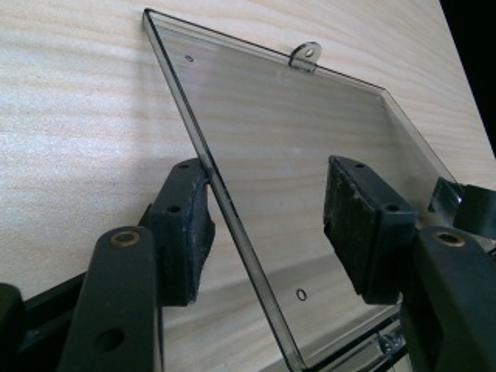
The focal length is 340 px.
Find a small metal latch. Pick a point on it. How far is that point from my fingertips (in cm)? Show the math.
Where the fingertips would meet: pixel (276, 192), depth ≈ 11.2 cm
Small metal latch: pixel (304, 56), depth ≈ 17.6 cm
Forward = object depth - fingertip depth = 17.6 - 11.2 = 6.4 cm
Right of the fingertips ≈ 2.1 cm
Down from the fingertips ≈ -7.0 cm
Total distance = √(forward² + right² + down²) = √(6.4² + 2.1² + (-7.0)²) = 9.7 cm
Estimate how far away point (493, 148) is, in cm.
45.0
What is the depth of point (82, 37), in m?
0.11
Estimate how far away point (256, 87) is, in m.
0.15
